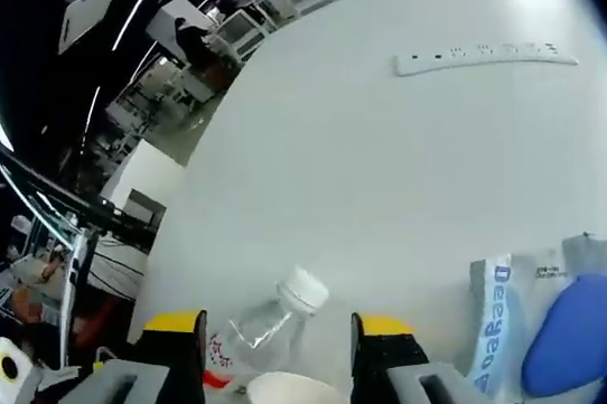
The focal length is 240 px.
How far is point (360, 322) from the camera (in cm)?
9.0
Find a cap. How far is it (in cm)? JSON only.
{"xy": [300, 285], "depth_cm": 14.4}
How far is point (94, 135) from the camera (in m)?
3.756
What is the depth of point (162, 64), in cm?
385.0
